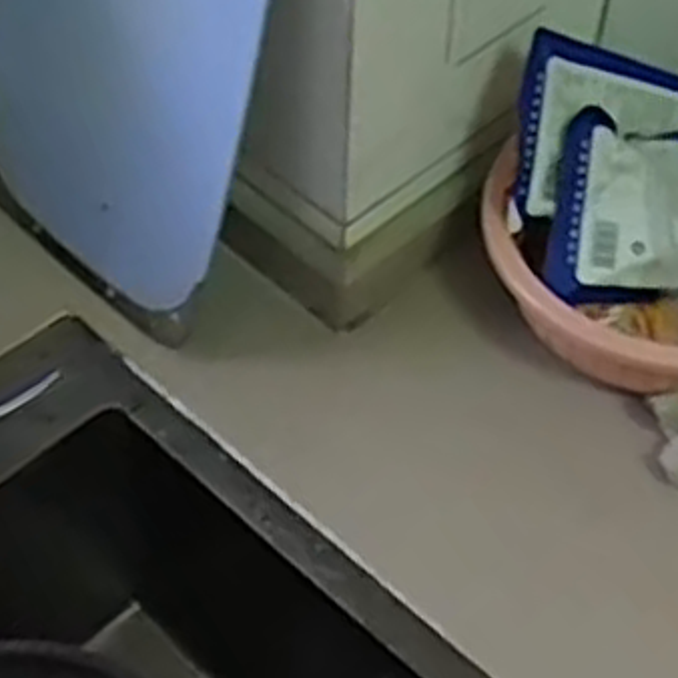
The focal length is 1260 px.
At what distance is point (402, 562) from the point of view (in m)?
0.703

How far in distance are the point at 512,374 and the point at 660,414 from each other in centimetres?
9.3

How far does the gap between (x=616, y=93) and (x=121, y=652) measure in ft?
1.600

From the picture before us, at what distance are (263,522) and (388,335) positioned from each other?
0.497ft

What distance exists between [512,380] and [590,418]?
5.2 centimetres

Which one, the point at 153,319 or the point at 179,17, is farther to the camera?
the point at 153,319

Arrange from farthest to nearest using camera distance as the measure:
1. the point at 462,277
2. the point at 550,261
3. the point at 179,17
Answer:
the point at 462,277, the point at 550,261, the point at 179,17

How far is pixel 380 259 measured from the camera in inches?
30.44

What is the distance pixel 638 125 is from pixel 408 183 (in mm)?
147

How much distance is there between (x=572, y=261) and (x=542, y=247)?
0.066 feet

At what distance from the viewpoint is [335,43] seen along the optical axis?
651 millimetres

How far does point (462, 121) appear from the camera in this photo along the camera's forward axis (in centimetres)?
77.2

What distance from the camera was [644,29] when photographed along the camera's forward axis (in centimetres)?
80.7

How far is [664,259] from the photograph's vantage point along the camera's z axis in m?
0.738

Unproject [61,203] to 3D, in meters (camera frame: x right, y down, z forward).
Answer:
(-0.172, -0.084, 0.793)

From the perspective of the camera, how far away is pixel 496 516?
0.717 m

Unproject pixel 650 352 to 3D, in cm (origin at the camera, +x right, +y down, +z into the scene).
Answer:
(17.5, 0.7, 70.2)

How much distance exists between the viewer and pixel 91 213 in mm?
774

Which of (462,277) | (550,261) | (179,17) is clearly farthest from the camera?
(462,277)

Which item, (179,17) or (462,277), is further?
(462,277)

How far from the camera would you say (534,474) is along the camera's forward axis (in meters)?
0.729

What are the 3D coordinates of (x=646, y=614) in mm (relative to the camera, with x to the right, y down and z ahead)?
(167, 149, 683)
